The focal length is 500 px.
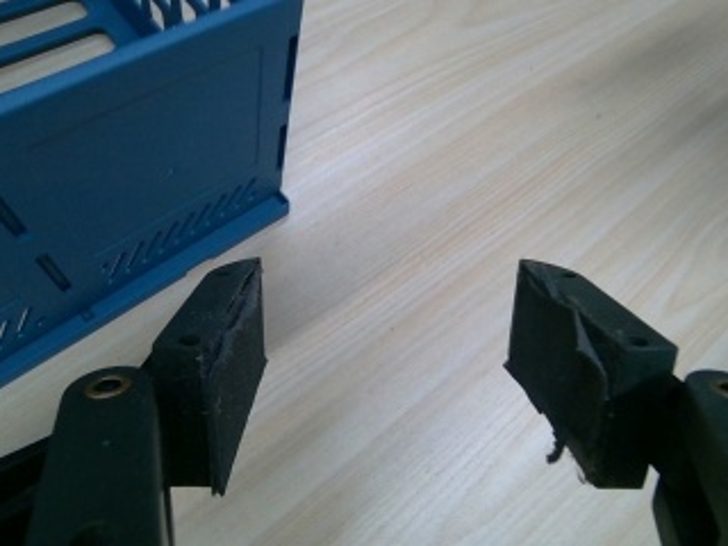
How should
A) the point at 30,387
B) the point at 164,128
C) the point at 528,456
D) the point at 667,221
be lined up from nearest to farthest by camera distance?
the point at 164,128 < the point at 30,387 < the point at 528,456 < the point at 667,221

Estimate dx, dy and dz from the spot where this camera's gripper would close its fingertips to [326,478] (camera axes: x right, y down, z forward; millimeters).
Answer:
(-18, 60, 48)

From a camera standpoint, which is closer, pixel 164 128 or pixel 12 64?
pixel 164 128

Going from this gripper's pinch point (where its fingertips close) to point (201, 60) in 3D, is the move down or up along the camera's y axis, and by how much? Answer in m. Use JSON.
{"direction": "up", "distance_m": 0.058}

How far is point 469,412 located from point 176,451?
0.427 feet

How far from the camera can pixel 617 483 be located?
0.246 ft

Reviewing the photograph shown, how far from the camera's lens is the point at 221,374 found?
74 millimetres

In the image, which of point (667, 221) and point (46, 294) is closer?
point (46, 294)

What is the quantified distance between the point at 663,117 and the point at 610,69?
0.039 metres

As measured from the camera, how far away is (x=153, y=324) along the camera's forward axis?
0.561 feet

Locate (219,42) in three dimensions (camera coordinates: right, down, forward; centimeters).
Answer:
(-3.5, -5.5, 11.6)

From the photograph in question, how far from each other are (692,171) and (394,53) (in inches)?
6.55

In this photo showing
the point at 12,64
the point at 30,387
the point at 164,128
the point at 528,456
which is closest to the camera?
the point at 164,128

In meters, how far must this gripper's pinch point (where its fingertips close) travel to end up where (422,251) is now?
0.096

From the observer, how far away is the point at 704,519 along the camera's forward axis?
62mm

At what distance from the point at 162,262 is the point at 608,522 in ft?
0.599

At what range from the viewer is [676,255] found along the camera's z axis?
0.233 meters

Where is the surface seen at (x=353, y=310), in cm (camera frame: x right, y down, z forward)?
(-0.4, 1.4, 18.9)

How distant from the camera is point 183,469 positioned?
7.3 cm

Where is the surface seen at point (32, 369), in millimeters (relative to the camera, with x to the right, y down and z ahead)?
(-108, 32, 156)

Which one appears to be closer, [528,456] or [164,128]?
[164,128]

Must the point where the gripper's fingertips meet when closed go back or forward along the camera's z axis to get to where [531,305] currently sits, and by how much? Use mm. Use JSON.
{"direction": "back", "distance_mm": 20}

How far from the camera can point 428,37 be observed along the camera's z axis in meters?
0.263

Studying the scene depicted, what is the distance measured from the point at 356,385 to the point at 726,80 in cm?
29.6

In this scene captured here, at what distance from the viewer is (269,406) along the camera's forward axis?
16.8cm

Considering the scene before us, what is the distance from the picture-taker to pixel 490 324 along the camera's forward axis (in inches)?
7.81

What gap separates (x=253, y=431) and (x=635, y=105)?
0.853 ft
